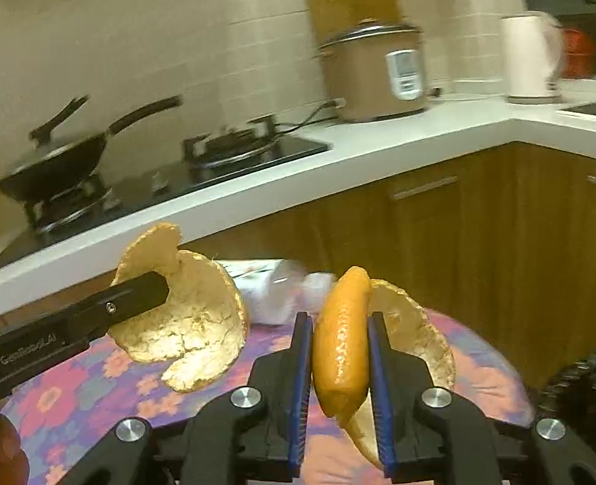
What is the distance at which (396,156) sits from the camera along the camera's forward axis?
1.989ft

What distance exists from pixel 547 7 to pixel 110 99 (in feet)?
4.854

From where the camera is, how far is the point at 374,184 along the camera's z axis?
0.624 m

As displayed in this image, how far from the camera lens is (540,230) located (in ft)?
2.274

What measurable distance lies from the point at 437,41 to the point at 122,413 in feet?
4.563

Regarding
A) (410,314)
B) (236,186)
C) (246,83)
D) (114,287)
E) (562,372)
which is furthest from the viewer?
(246,83)

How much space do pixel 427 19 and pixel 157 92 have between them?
94.2 centimetres

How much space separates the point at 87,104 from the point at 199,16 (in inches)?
16.18

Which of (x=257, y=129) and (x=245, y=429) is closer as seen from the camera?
(x=245, y=429)

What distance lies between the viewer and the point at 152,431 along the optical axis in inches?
2.74

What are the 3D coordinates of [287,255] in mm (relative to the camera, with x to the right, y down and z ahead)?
(-18, 20, 620)

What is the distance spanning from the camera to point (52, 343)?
0.120 meters

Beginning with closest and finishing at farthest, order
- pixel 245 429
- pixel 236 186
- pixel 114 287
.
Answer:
pixel 245 429 < pixel 114 287 < pixel 236 186

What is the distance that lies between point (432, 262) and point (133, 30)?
1013 mm

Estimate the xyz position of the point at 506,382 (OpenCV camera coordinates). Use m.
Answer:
(0.168, 0.117, 0.260)

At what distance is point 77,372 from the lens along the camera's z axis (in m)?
0.416

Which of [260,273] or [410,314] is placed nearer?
[410,314]

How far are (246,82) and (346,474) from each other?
3.444 feet

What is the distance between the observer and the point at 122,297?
0.175 m

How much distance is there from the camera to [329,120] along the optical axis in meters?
1.063

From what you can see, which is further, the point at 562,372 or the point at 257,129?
the point at 257,129

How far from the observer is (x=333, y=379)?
96 mm

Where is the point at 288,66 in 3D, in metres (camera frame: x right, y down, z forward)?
(-0.038, -0.533, 1.058)
